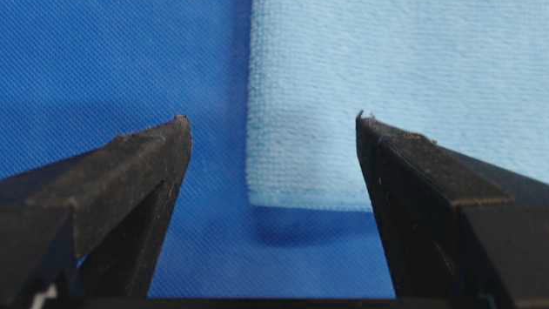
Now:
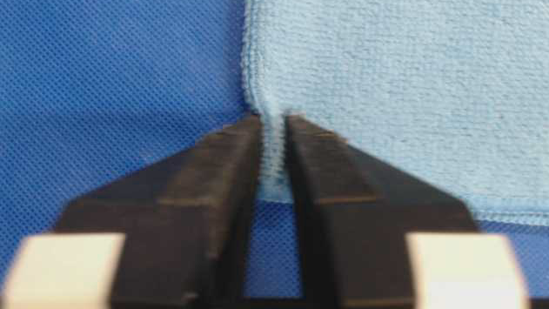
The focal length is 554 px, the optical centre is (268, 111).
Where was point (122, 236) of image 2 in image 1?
moved
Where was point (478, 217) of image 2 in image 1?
moved
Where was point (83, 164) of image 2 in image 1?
hidden
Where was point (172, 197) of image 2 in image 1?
on the gripper
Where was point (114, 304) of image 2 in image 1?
on the gripper
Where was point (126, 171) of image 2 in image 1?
on the gripper
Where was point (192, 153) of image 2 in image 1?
on the gripper
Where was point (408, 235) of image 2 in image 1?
moved
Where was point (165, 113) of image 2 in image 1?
hidden
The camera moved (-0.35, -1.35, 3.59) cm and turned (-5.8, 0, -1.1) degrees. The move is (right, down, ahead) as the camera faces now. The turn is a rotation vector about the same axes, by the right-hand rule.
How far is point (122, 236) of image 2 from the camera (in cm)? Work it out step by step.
Same point in image 1: it moved, so can't triangulate
Depth by eye ≈ 9.0 cm
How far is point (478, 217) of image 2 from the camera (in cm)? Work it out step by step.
Same point in image 1: it moved, so can't triangulate
Depth by eye ≈ 9.0 cm
